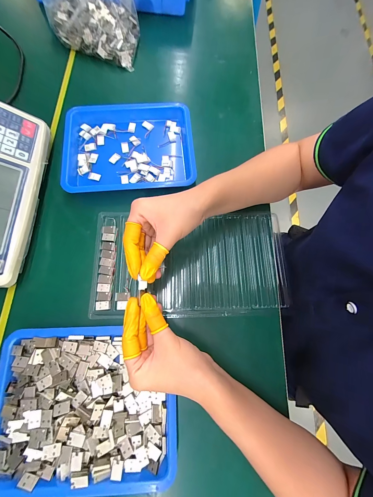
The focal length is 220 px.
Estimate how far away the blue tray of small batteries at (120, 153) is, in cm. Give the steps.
Endpoints: (62, 150), (193, 143)
Actual size ≈ 22.6 cm
Apparent size = sqrt((193 - 62)^2 + (150 - 143)^2) = 131 px
Distance from the camera = focal length * actual size / apparent size = 220 * 22.6 / 131 = 38.0 cm
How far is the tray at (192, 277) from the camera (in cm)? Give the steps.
Endpoints: (94, 265), (284, 265)
Actual size ≈ 29.5 cm
Apparent size = 284 - 94 = 190 px
Distance from the camera = focal length * actual size / apparent size = 220 * 29.5 / 190 = 34.2 cm
